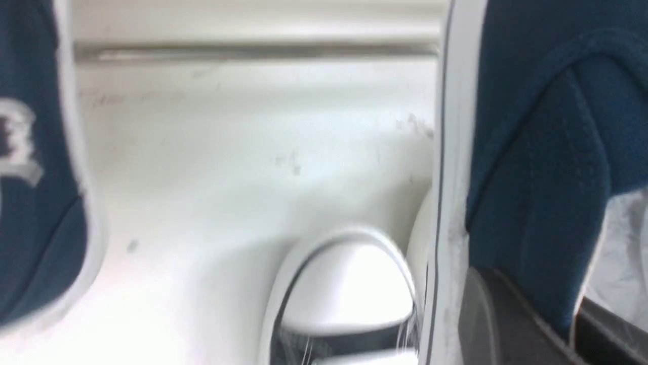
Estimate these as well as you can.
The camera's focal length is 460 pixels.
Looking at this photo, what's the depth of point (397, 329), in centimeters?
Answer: ~23.2 centimeters
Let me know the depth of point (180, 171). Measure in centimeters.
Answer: ~27.5 centimeters
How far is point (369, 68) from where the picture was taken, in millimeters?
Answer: ~315 millimeters
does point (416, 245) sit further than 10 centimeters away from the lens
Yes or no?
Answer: yes
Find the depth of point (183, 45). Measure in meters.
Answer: ~0.287 meters
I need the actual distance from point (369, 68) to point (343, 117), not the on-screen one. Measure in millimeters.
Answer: ~41 millimeters
